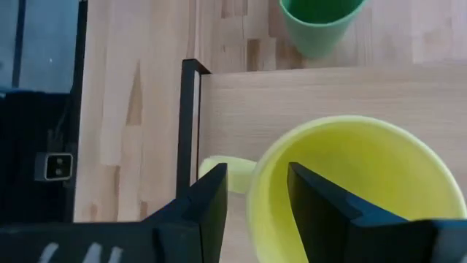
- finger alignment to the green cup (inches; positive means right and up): [4, 4]
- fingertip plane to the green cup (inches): 10
